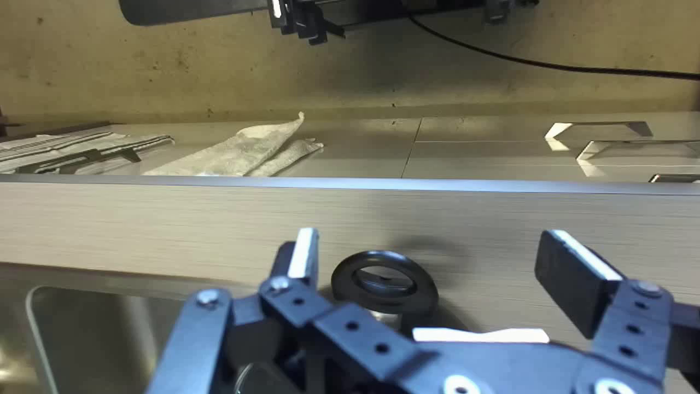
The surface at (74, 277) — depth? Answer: 50.5 cm
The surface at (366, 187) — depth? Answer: 38.6 cm
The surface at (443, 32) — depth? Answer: 106.8 cm
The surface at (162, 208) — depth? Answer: 44.8 cm
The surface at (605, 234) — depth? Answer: 35.1 cm
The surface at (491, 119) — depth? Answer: 105.5 cm
